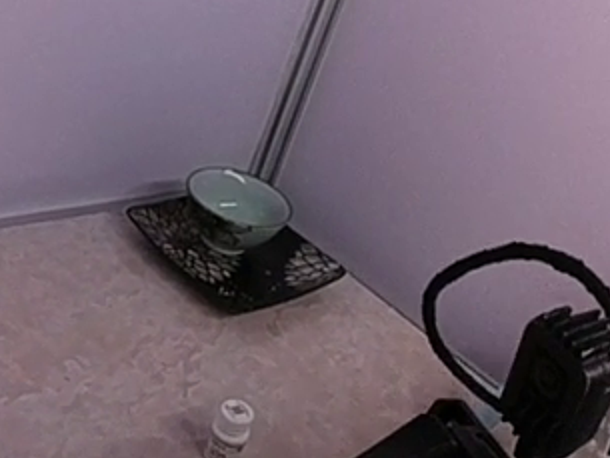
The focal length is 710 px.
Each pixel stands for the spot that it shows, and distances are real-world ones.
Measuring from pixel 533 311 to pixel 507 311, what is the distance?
33 millimetres

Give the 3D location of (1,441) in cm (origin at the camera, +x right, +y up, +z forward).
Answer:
(-21.7, -15.2, 46.0)

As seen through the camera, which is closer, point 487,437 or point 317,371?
point 487,437

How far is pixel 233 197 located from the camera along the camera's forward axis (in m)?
0.792

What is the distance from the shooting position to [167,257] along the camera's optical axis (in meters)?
0.708

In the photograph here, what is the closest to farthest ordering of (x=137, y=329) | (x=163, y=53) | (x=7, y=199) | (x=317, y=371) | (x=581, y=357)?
(x=581, y=357)
(x=137, y=329)
(x=317, y=371)
(x=7, y=199)
(x=163, y=53)

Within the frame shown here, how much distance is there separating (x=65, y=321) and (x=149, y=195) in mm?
302

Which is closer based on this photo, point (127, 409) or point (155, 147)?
point (127, 409)

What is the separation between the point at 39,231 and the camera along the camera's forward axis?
701 millimetres

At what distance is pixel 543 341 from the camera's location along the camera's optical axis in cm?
23.0

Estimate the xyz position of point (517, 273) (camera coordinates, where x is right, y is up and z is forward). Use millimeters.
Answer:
(250, -52, 808)

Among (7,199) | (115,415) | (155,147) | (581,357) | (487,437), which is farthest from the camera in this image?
(155,147)

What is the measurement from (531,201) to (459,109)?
5.51 inches

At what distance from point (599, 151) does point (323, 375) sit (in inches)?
14.96

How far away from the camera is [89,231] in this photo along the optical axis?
2.411 ft

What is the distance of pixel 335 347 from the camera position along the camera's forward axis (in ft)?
2.349

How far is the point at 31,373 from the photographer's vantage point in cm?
52.8

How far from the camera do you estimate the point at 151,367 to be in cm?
59.0

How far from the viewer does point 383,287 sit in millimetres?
933

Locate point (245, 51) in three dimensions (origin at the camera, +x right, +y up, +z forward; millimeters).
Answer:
(-75, 222, 864)

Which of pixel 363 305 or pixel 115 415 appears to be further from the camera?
pixel 363 305

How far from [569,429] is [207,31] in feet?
2.226

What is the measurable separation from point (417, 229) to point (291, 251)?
17.2 centimetres
